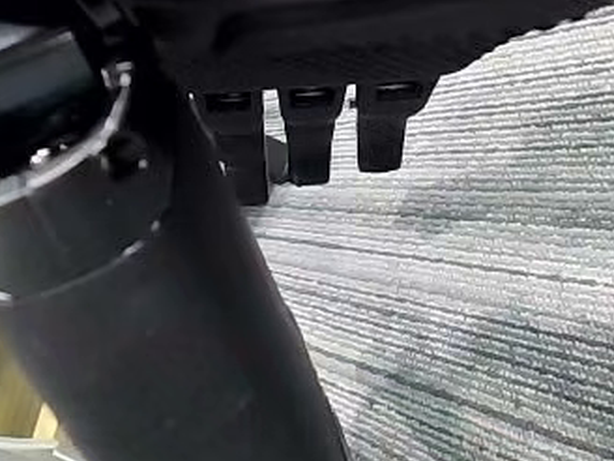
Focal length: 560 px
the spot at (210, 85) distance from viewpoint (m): 0.072
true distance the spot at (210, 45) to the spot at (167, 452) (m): 0.048
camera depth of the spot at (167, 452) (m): 0.067
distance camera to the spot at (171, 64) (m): 0.063
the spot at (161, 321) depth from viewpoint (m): 0.059
